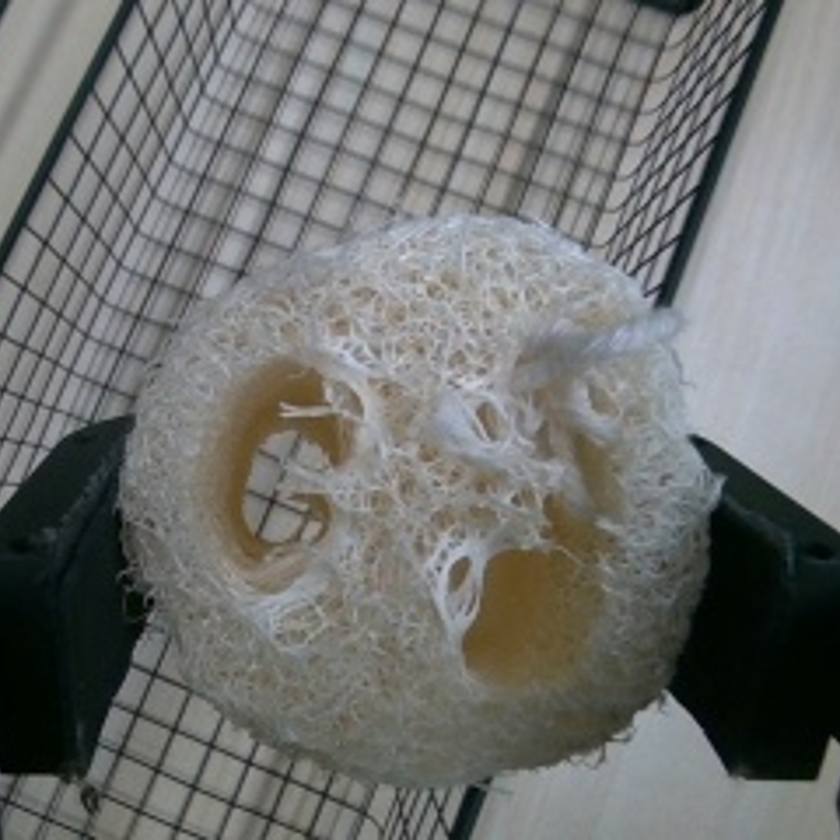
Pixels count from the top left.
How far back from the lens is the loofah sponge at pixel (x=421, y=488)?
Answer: About 0.064 m.
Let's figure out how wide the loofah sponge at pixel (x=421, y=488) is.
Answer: About 0.049 m.
